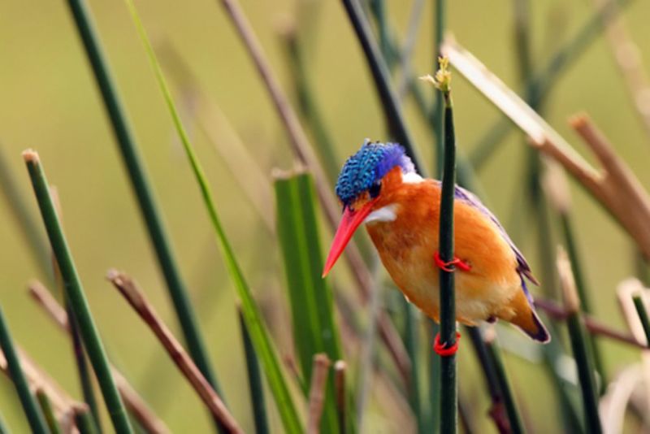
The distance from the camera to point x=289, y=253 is 717 mm.
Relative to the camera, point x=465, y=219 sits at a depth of 640 mm.
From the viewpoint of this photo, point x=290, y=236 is 716 mm away.
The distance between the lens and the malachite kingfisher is 633 mm.
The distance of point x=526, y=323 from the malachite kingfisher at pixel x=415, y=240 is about 71 mm.
